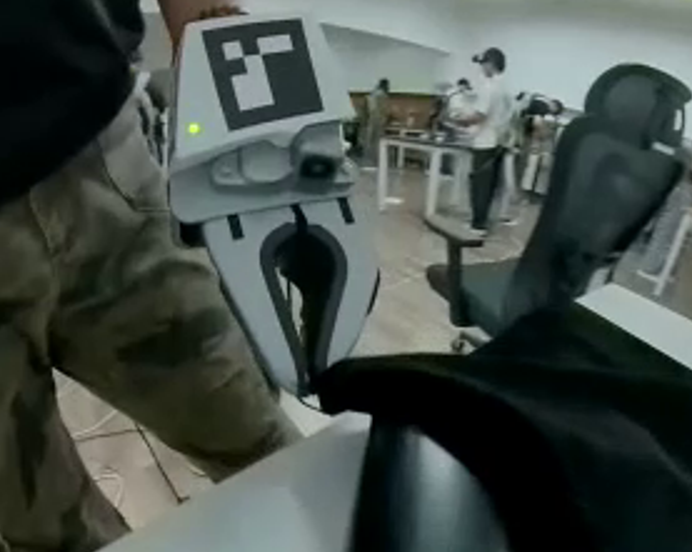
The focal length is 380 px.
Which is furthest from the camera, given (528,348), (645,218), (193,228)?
(645,218)

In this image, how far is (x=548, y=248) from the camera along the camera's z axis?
886 millimetres

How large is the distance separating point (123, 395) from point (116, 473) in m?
1.243

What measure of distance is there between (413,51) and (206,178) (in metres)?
5.939

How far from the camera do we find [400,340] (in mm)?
1882

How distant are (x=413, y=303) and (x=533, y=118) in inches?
121.57

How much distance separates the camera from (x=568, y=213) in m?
0.833

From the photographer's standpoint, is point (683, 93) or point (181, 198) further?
point (683, 93)

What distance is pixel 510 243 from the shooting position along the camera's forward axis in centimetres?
325.6

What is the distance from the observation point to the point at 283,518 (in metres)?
0.165

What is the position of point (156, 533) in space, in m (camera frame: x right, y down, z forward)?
(-0.103, 0.118, 0.159)

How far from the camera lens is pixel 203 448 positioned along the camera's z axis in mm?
423

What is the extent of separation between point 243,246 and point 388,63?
5.908 meters

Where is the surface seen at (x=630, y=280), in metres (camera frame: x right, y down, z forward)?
(2.305, -0.095, 2.593)

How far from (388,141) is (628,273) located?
101.57 inches

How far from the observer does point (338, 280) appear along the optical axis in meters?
0.225

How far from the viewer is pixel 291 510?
6.64 inches

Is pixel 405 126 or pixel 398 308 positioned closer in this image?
pixel 398 308

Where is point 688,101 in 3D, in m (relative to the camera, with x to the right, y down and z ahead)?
(0.758, -0.493, 0.681)

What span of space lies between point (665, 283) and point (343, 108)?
357.0cm

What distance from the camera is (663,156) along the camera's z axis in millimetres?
750

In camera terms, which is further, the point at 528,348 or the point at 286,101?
the point at 528,348

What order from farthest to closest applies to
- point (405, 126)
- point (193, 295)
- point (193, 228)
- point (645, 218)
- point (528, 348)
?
1. point (405, 126)
2. point (645, 218)
3. point (193, 295)
4. point (528, 348)
5. point (193, 228)
